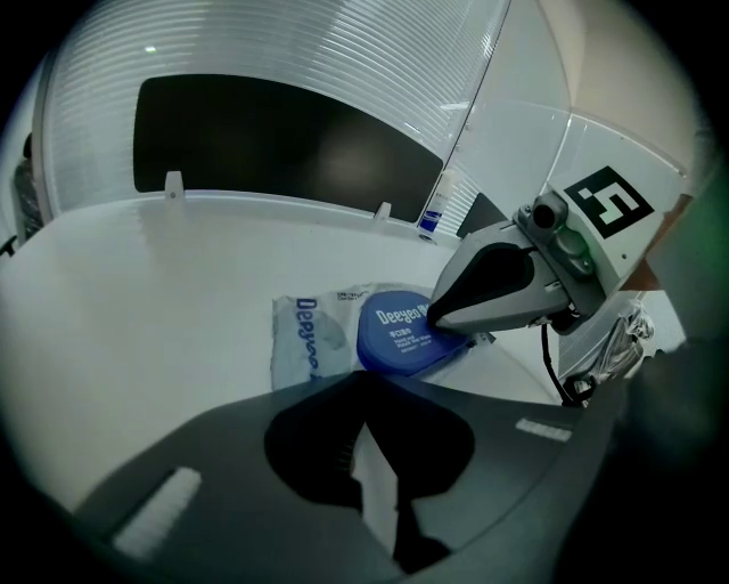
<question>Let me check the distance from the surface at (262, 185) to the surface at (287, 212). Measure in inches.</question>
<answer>3.5in</answer>
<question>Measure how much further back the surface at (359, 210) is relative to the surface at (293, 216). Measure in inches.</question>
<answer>5.5in</answer>
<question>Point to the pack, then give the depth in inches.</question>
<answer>(310, 339), 4.5in</answer>
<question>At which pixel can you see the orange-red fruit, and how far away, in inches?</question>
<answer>I don't see an orange-red fruit.</answer>
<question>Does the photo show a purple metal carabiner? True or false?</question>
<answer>False</answer>
